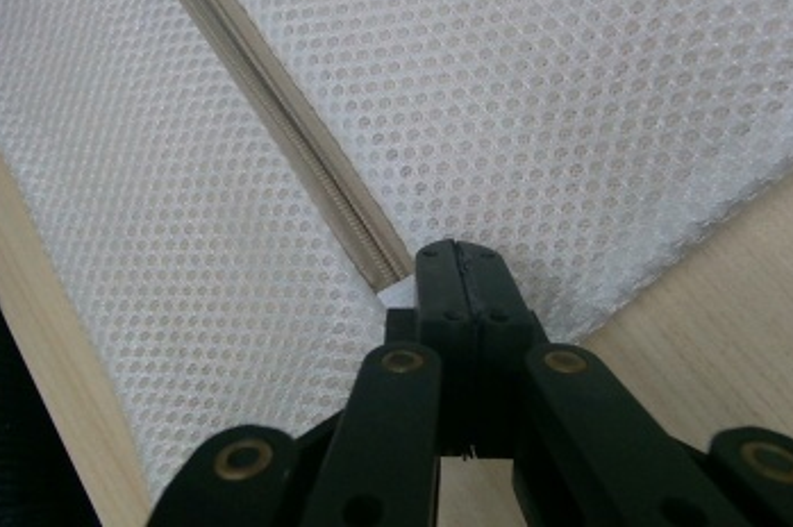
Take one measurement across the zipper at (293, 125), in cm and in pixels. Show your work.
Real size ≈ 1.2 cm
Endpoints: (275, 138), (315, 111)
Apparent size = √((315 − 275)² + (138 − 111)²) = 48 px
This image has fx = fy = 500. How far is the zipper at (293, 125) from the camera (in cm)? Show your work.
Depth = focal length × real size ÷ apparent size = 500 × 1.2 ÷ 48 = 12.5 cm
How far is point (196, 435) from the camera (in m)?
0.128
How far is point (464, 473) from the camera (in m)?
0.109
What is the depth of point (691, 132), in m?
0.102
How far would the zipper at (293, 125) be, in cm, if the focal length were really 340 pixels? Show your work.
Depth = focal length × real size ÷ apparent size = 340 × 1.2 ÷ 48 = 8.5 cm
